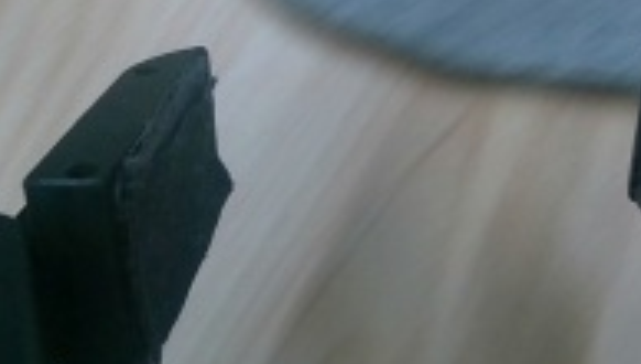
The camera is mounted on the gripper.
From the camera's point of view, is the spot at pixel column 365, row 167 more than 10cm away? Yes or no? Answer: yes
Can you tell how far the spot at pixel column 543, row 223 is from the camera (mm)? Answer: 126mm.
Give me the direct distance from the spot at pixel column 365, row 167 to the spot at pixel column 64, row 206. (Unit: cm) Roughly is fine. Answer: Straight line: 7cm.
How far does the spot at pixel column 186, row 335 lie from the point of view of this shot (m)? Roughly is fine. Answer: 0.13m.
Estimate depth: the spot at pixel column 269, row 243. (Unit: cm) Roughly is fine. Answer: 13cm from the camera.
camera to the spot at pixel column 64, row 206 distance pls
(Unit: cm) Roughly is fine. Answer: 7cm or so.
